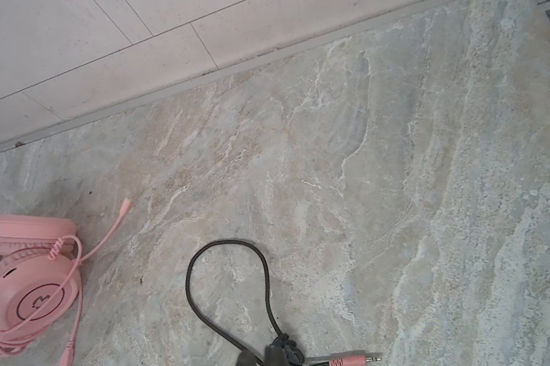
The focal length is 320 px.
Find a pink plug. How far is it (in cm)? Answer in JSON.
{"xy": [354, 362], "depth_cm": 29.5}
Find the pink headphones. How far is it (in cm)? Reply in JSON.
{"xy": [16, 288], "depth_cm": 36.3}
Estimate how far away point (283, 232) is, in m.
0.369
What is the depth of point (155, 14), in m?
0.432
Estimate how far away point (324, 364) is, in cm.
30.4
